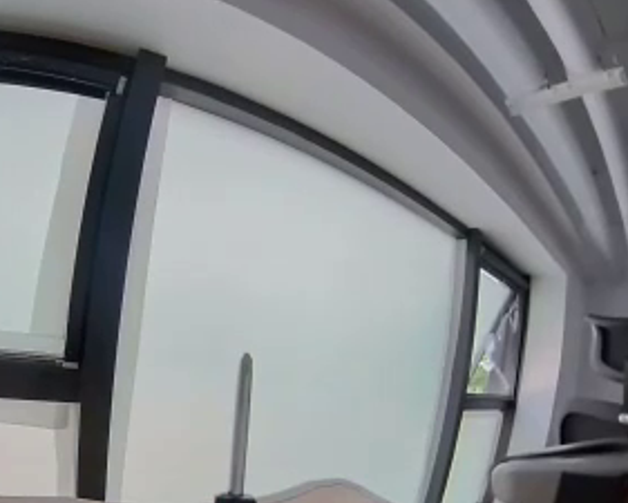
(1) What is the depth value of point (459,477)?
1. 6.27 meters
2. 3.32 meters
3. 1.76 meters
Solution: 3.
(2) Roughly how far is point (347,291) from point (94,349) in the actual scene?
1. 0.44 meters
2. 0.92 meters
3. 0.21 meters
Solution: 2.
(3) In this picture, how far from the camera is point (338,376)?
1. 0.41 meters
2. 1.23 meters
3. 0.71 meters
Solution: 2.
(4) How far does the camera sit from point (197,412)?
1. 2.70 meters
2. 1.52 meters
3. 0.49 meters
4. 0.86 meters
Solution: 4.
